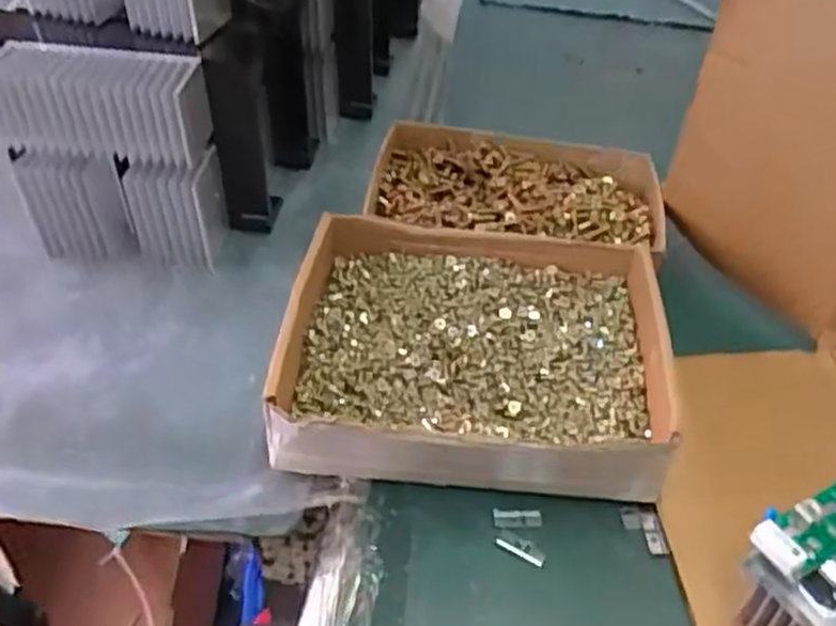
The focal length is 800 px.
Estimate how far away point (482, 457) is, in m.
0.443
